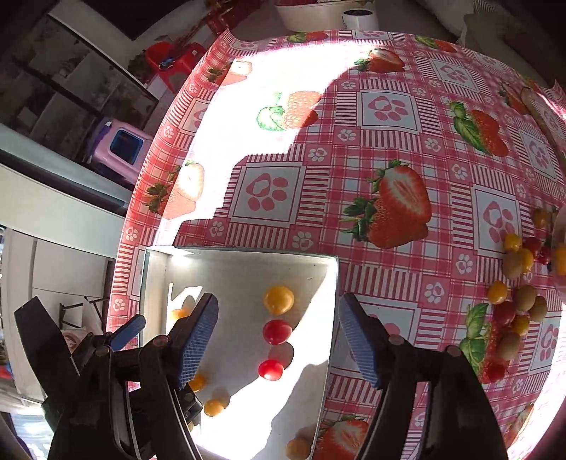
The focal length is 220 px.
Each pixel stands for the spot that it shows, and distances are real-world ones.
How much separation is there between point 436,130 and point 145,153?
1508 millimetres

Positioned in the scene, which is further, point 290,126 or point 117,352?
point 290,126

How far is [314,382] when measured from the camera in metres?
0.16

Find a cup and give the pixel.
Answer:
(359, 18)

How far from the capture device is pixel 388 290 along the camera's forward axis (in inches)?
6.39

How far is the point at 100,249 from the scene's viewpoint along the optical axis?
1.02 metres

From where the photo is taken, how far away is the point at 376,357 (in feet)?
0.22

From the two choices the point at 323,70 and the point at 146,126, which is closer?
the point at 323,70

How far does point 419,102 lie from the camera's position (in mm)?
183

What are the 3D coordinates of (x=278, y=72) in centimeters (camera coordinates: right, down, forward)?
(0.1, -27.2, 27.2)

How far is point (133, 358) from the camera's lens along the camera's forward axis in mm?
65

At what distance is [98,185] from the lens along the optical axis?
90.9cm

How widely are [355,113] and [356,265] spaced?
0.17 m

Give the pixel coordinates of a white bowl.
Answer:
[318,15]

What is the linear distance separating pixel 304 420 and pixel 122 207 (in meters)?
1.46

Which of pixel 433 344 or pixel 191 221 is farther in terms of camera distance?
pixel 191 221

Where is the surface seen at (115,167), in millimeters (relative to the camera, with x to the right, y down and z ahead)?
(-993, -450, 1009)

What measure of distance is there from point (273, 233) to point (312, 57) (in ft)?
0.99

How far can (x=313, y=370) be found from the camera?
163 mm

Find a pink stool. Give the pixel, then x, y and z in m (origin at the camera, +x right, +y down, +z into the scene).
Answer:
(120,149), at (-0.976, -0.571, 1.006)
